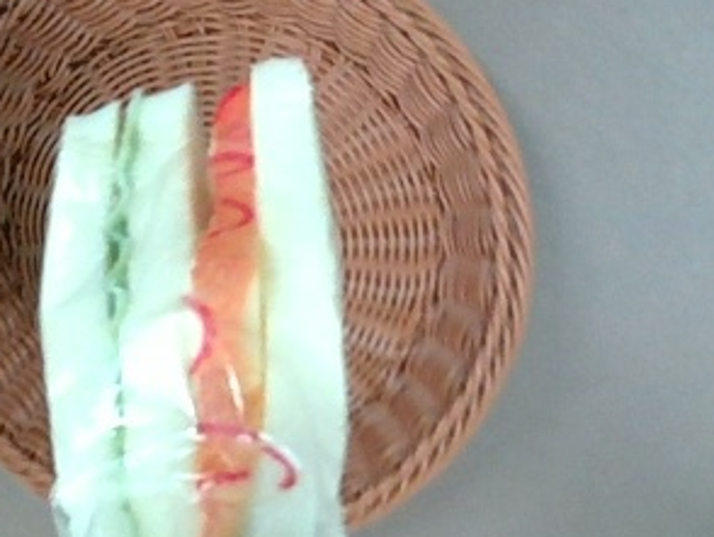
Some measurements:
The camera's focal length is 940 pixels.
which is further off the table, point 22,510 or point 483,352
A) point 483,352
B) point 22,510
A)
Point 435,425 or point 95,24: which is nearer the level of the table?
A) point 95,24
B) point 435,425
A)
